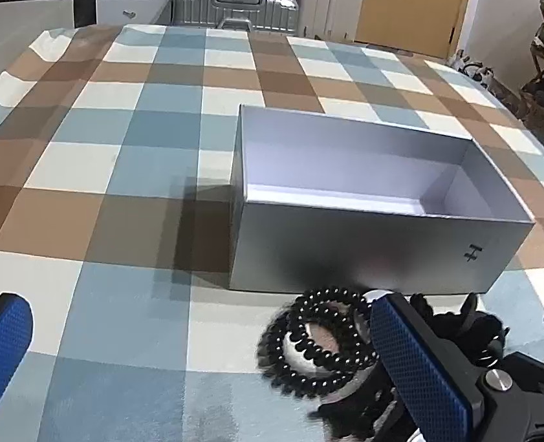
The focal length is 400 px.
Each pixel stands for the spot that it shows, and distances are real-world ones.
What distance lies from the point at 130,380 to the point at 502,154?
0.449m

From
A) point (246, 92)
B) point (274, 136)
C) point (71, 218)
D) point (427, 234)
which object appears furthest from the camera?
point (246, 92)

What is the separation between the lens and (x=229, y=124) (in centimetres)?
35.1

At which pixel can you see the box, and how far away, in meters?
(369, 254), 0.210 meters

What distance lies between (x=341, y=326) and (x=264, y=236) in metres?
0.066

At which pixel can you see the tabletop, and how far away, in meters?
(97, 158), 0.283 meters

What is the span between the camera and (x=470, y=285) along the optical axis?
238mm

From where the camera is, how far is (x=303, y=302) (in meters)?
0.201

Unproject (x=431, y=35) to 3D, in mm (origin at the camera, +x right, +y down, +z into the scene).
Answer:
(1051, -1114, 2172)

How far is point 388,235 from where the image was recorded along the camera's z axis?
0.662 ft

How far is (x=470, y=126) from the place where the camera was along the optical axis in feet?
1.494

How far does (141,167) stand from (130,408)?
0.183m

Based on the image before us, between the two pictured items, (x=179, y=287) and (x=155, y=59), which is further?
(x=155, y=59)

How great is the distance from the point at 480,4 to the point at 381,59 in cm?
211.2

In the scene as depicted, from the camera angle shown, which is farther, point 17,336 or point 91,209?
point 91,209

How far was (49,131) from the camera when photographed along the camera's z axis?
0.300m

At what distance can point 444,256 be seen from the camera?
0.216 m

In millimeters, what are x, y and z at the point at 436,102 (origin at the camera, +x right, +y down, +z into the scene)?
(229, -153, 492)

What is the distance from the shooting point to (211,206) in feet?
0.876
